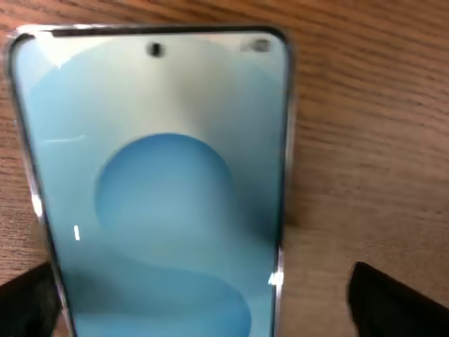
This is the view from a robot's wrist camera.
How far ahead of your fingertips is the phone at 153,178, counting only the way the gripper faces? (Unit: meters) 0.007
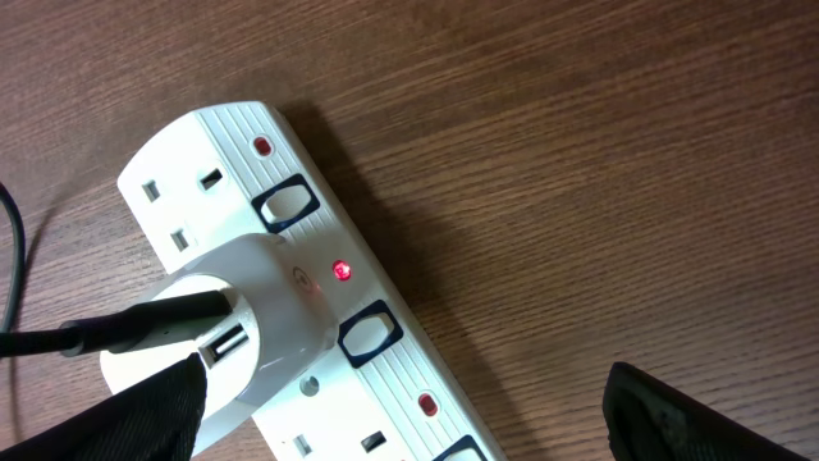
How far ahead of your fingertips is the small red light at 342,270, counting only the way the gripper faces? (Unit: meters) 0.056
